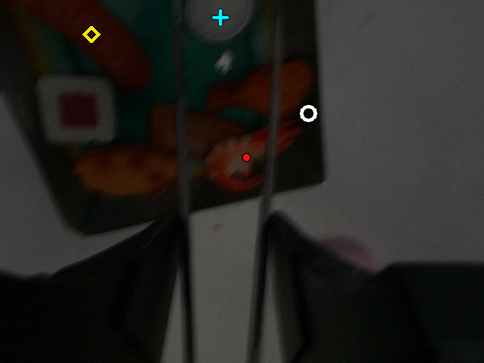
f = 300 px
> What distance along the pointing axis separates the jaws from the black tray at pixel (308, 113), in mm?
96 millimetres in the pointing direction.
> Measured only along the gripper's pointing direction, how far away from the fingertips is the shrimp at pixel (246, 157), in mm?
Around 70 millimetres forward.
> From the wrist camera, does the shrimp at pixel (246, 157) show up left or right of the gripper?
Should be right.
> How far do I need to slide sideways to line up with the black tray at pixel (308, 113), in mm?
Close to 58 millimetres right.
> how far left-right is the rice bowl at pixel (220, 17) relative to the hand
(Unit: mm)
Looks like 6 millimetres left.
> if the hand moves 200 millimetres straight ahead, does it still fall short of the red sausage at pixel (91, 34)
no
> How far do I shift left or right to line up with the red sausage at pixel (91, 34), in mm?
79 millimetres left to line up with the red sausage at pixel (91, 34).
